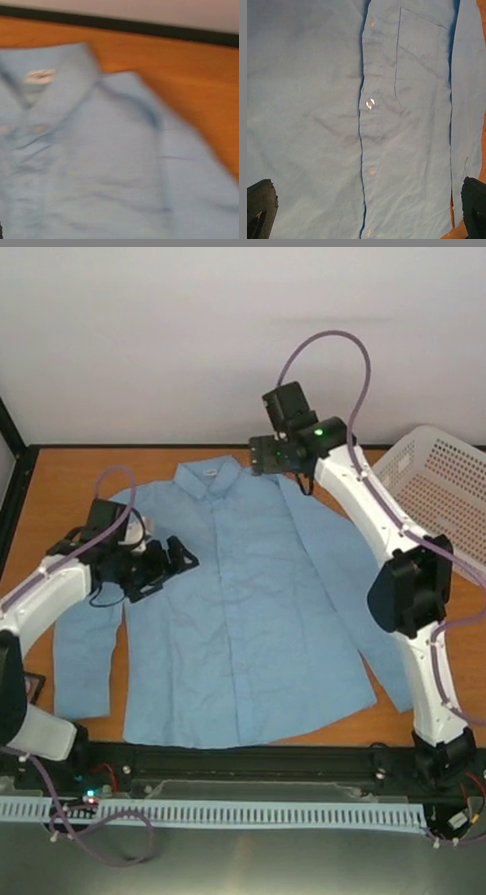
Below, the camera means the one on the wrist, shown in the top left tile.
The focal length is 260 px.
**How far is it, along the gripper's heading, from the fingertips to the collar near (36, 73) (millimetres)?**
250

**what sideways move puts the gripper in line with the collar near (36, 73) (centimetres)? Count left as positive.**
10.8

